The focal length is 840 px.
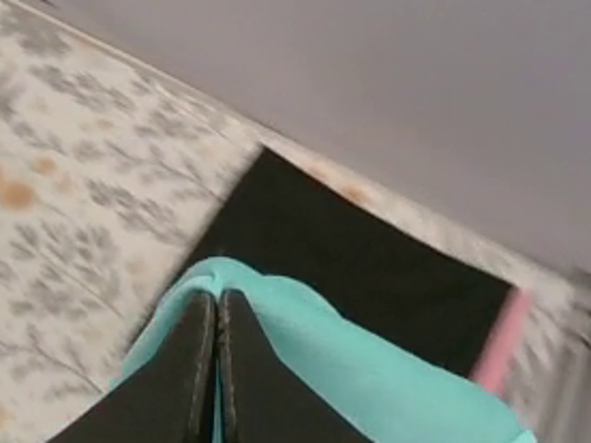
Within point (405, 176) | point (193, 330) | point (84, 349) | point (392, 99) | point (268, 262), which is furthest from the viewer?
point (405, 176)

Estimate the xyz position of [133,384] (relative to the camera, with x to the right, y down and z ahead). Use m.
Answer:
(-0.019, 0.019, 0.098)

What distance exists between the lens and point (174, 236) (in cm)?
71.0

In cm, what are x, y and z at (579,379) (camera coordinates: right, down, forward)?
(24.3, 13.6, 74.8)

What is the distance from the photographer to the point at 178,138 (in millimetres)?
764

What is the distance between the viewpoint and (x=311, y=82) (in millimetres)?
753

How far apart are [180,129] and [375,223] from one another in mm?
200

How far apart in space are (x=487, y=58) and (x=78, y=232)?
14.00 inches

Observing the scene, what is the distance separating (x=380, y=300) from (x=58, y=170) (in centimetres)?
29.5

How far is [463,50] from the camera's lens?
66.0 centimetres

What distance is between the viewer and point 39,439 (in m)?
0.60

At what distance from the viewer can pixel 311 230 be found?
0.70m

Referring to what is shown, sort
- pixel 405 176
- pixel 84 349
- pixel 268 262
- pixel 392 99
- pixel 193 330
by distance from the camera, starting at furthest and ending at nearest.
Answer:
pixel 405 176
pixel 392 99
pixel 268 262
pixel 84 349
pixel 193 330

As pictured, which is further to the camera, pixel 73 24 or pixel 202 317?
pixel 73 24

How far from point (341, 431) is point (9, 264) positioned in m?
0.62

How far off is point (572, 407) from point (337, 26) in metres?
0.38

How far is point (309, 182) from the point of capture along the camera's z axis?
2.381 feet

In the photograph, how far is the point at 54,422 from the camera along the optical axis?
606 millimetres

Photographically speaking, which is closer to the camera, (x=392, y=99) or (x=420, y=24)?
(x=420, y=24)

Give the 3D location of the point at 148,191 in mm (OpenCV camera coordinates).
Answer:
(-129, -26, 728)

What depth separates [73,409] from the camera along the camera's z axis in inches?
24.21

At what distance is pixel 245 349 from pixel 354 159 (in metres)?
0.70

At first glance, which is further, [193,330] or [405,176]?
[405,176]
